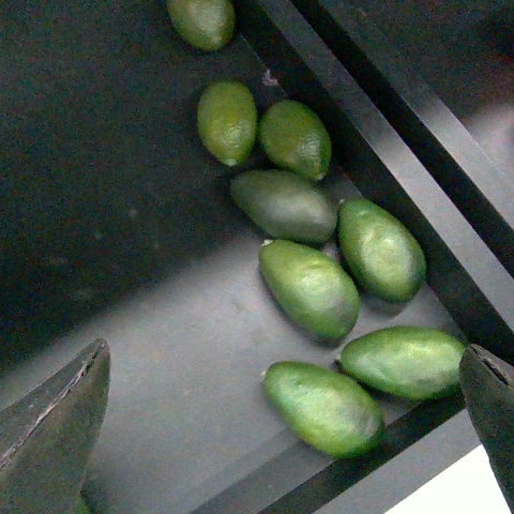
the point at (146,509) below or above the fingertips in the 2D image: Below.
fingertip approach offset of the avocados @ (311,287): 0.20m.
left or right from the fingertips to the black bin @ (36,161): Left.
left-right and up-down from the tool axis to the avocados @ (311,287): 0.04m to the right, 0.11m down.
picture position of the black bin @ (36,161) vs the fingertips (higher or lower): Higher.
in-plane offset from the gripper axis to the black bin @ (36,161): 0.22m to the left, 0.05m down.
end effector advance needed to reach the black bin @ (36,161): 0.33m.
